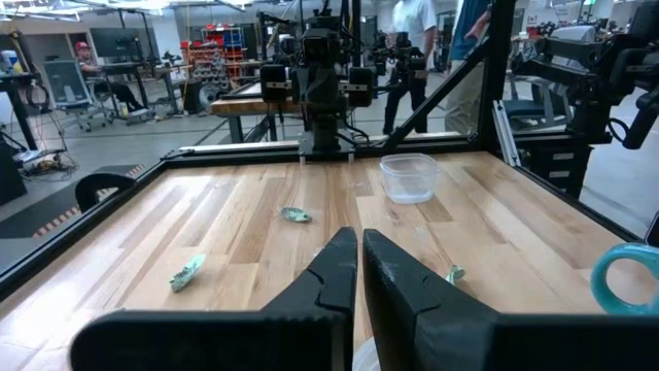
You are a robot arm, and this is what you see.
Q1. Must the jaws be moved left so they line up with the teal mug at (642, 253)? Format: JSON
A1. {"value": false}

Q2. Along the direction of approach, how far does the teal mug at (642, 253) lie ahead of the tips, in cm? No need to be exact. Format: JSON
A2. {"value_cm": 12}

